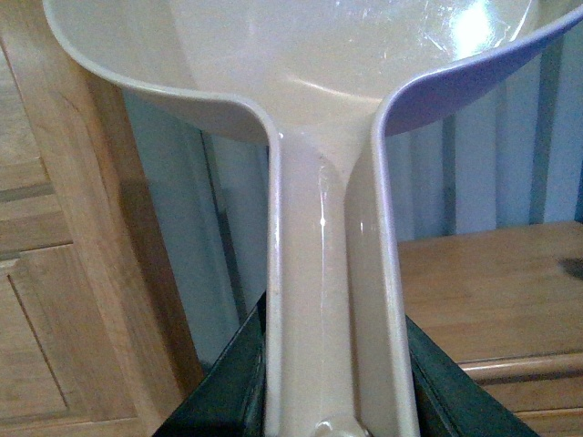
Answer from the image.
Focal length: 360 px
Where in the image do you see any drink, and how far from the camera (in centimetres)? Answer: The camera can't see the drink from here.
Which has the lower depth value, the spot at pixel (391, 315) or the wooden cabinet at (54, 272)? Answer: That's the spot at pixel (391, 315).
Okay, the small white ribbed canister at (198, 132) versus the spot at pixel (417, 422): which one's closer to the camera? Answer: I don't see the small white ribbed canister anywhere in the frame.
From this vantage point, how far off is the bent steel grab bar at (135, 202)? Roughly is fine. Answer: This image doesn't seem to have a bent steel grab bar in it.
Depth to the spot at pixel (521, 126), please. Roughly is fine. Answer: About 74 centimetres.
